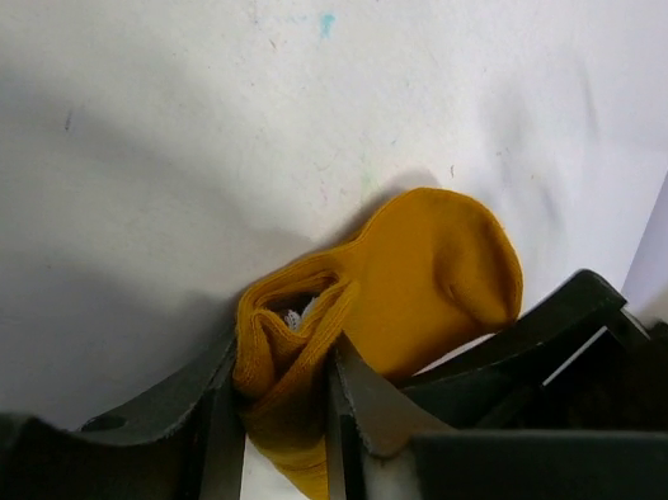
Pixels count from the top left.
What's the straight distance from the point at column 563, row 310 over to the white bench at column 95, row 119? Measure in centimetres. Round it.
18 cm
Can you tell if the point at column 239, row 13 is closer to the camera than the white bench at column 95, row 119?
no
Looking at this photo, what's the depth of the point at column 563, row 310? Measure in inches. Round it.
8 in
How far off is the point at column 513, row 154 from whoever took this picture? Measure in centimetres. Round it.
28 cm
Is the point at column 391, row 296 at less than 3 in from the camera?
no
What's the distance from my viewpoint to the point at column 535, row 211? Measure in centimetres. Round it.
33 cm
